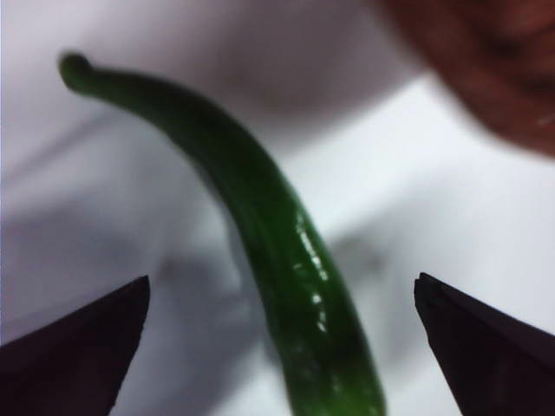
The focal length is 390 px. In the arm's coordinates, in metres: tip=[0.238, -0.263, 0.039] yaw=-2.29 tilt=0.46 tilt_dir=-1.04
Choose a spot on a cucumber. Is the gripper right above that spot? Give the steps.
Cucumber: at (277, 251)
Spot straight below the gripper: (283, 288)
Offset right in the picture ≈ -0.004 m
Offset up in the picture ≈ 0.014 m
Picture right, in the arm's axes = (cos(yaw), sin(yaw)) = (cos(-2.29), sin(-2.29)) = (-0.659, -0.752)
Picture up, in the arm's axes = (-sin(yaw), cos(yaw)) = (0.752, -0.659)
Move = offset right * picture right + offset up * picture up = -0.004 * (-0.659, -0.752) + 0.014 * (0.752, -0.659) = (0.013, -0.006) m
Goal = tip + move = (0.238, -0.263) + (0.013, -0.006) = (0.251, -0.269) m
Distance to move = sqrt(0.013^2 + (-0.006)^2) = 0.014 m
Lined up (within 0.02 m)? 0.014 < 0.02, so yes
